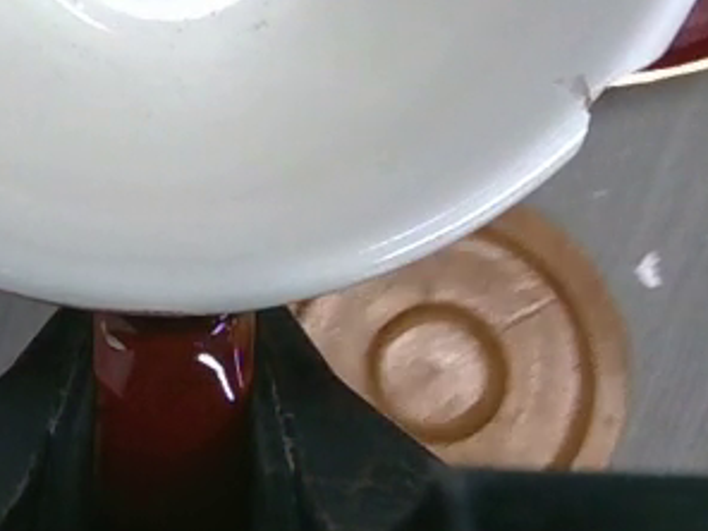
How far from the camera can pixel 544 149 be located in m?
0.10

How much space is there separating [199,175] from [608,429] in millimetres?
239

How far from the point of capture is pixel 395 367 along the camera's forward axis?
314mm

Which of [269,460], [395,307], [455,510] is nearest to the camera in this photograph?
[455,510]

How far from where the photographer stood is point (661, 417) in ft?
1.08

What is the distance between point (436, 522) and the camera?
0.137 feet

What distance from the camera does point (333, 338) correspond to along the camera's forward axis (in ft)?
1.02

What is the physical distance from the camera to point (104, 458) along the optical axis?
0.353 feet

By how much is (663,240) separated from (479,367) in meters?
0.07

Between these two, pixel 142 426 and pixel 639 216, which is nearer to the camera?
pixel 142 426

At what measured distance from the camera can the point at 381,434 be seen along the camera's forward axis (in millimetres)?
96

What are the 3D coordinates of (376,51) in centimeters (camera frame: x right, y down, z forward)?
(0.2, -2.3, 11.1)

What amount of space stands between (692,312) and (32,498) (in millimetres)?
284

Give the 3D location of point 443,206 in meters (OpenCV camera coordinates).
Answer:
(0.008, -0.006, 0.099)

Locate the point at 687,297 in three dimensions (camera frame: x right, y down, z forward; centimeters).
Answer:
(9.8, 0.9, 33.2)

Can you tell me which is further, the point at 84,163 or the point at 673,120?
the point at 673,120

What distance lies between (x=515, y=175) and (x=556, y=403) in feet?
0.75

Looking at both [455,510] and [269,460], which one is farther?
[269,460]

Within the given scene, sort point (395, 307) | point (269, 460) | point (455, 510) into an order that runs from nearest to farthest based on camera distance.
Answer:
point (455, 510) → point (269, 460) → point (395, 307)

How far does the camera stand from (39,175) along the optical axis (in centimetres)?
9.8

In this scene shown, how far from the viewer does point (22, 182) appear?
96 mm
